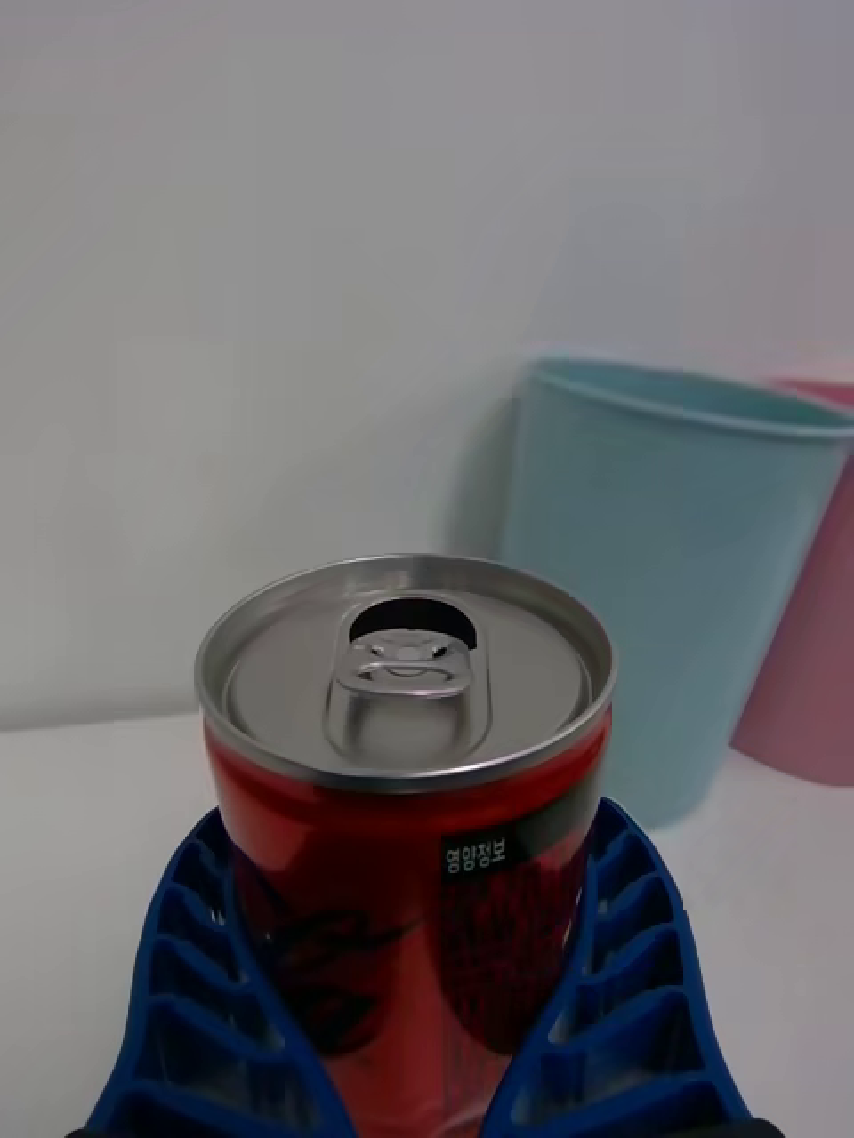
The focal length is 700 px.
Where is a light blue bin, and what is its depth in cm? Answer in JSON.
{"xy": [692, 527], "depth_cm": 30.0}
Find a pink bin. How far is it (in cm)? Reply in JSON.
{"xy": [801, 705], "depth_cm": 42.0}
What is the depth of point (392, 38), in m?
0.315
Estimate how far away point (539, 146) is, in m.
0.355
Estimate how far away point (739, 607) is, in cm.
32.0
